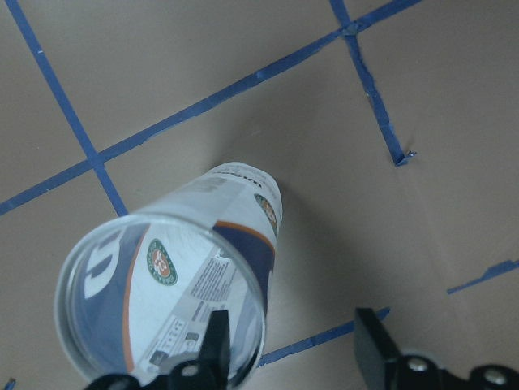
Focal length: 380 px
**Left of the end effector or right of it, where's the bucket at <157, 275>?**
left

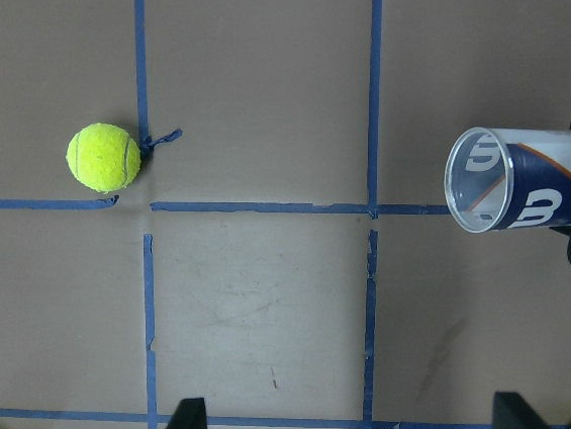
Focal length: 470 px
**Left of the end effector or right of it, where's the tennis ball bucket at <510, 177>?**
right

